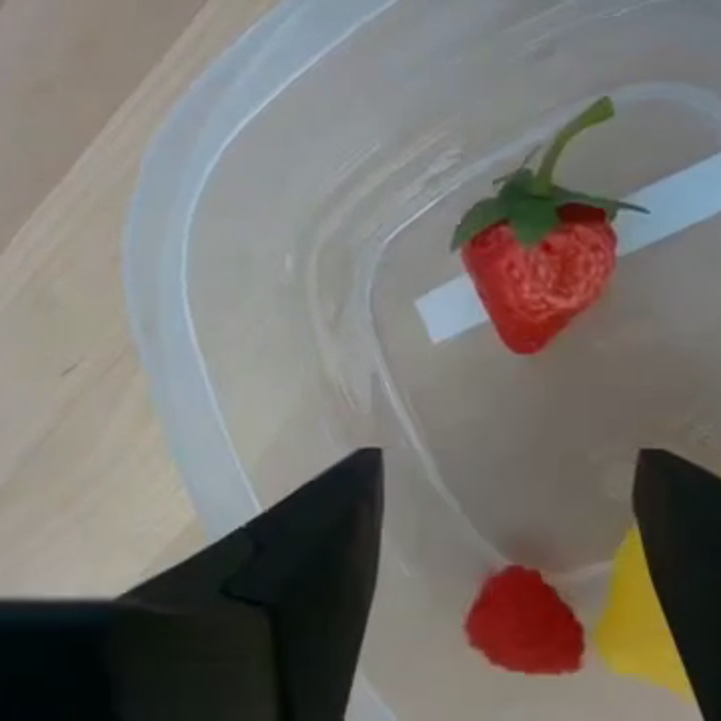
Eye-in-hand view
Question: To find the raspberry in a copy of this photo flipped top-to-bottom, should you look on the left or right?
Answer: right

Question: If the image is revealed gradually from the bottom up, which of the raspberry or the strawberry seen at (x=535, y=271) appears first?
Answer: the raspberry

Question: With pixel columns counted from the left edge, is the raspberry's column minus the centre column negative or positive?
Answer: positive

